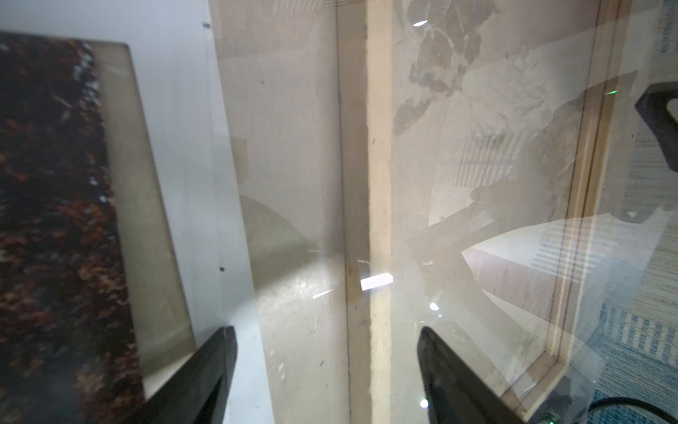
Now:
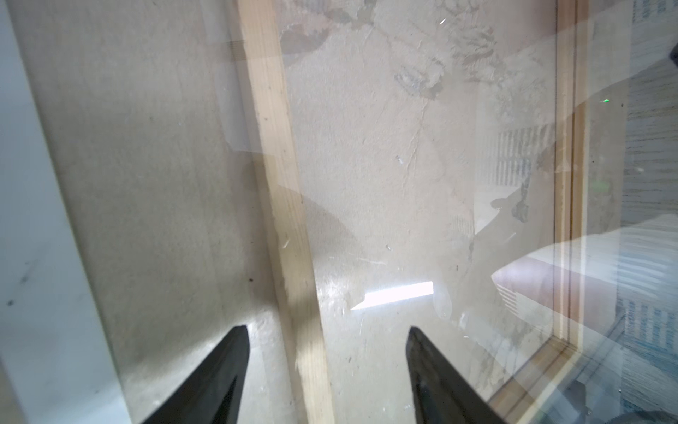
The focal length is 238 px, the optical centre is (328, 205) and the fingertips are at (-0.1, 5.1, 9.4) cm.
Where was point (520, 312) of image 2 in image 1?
[522, 326]
